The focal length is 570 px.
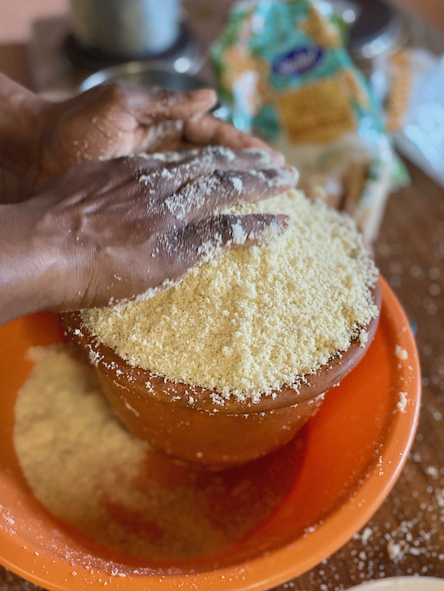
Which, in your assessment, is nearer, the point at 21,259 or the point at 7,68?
the point at 21,259

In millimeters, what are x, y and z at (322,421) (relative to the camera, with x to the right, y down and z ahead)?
(98, 124, 574)

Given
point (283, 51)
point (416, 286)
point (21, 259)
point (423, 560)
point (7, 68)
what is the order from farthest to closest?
point (7, 68), point (283, 51), point (416, 286), point (423, 560), point (21, 259)

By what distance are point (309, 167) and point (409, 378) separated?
1.65 ft

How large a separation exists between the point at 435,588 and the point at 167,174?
404 millimetres

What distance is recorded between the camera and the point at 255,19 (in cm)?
100

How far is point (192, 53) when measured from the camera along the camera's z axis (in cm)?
116

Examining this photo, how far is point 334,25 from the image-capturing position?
1012 mm

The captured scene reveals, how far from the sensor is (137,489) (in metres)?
0.58

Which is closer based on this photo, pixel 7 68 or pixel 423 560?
pixel 423 560

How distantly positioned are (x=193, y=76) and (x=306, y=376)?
2.51ft

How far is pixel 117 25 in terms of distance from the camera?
1062 mm

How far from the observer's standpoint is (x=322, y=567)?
0.55m

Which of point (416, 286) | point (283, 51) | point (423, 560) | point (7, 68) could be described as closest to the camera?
point (423, 560)

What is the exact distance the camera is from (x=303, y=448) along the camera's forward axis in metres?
0.58

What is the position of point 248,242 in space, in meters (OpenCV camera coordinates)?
(0.02, -0.04, 0.48)

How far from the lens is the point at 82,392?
0.62 meters

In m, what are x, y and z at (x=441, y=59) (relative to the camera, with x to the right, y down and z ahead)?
(0.48, -0.52, 1.26)

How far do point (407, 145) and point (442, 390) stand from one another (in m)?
0.62

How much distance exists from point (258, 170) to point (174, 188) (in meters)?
0.09

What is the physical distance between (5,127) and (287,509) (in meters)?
0.48

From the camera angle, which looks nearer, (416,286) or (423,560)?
(423,560)

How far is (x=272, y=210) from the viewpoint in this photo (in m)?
0.53
